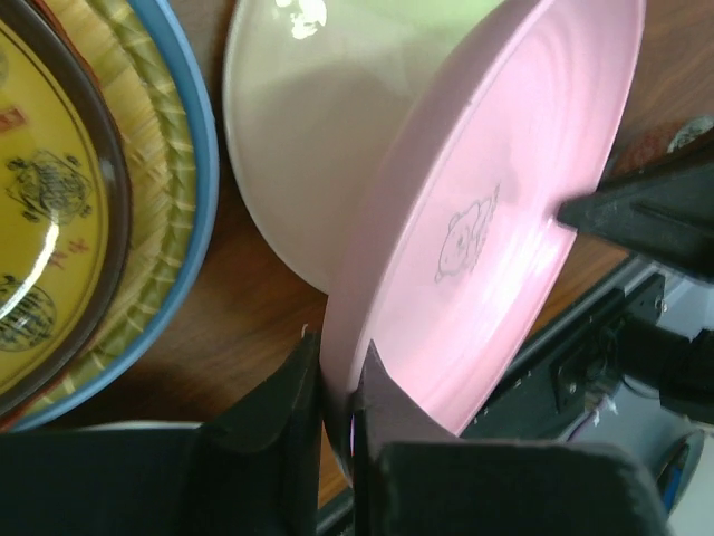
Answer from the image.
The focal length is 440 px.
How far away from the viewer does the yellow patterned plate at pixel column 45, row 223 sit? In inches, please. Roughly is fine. Roughly 5 inches from the viewpoint.
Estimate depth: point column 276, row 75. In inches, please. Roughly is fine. Approximately 7 inches.
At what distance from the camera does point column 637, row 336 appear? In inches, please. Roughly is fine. 17 inches.
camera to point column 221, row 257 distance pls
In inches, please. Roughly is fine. 8 inches, roughly.
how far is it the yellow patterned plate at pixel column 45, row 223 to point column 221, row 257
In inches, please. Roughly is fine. Just about 3 inches.
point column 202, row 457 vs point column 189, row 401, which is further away Probably point column 189, row 401.
